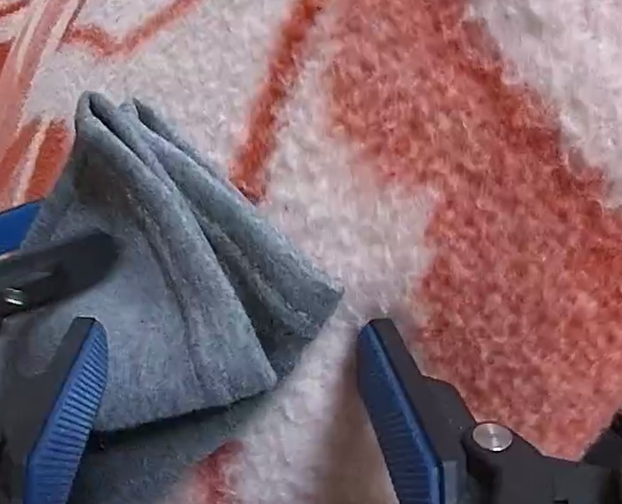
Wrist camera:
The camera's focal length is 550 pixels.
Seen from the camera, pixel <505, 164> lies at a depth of 10.9 cm.
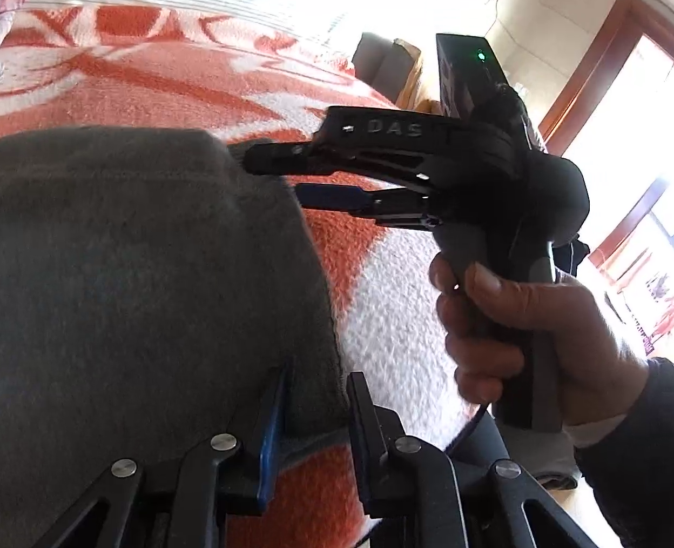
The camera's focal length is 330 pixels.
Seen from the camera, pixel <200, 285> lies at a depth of 11.3 cm.
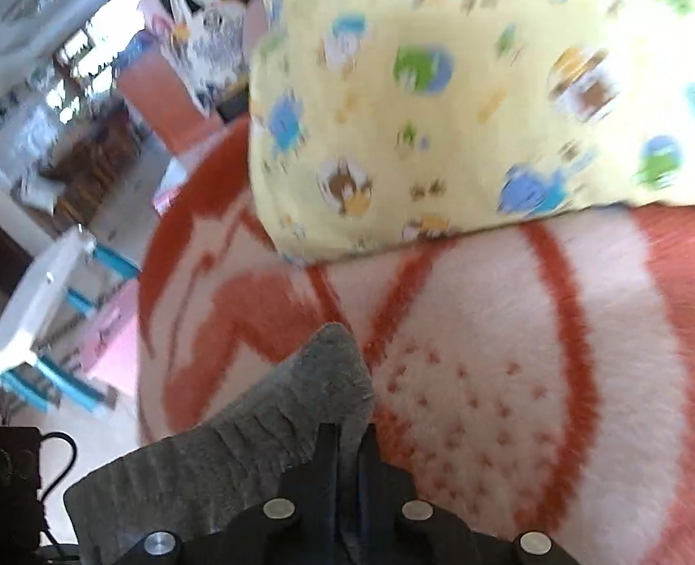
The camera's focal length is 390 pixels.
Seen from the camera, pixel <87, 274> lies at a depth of 224.8 cm.
